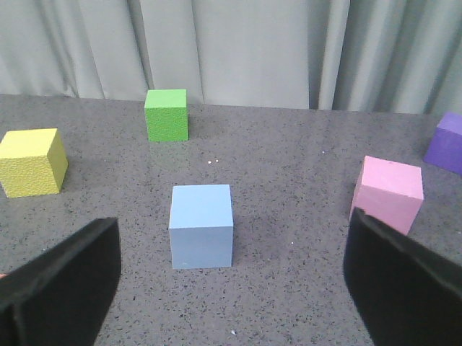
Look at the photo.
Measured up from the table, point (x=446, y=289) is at 0.248m.
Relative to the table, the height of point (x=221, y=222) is 0.061m.
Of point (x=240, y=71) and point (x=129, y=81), point (x=129, y=81) is lower.
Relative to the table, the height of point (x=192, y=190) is 0.061m.
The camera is 0.306m above the table.
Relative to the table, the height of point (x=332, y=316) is 0.000m.
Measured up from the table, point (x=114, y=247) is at 0.228m.
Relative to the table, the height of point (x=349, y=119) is 0.000m.
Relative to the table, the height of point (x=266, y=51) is 0.101m.
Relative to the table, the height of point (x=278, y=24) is 0.146m.
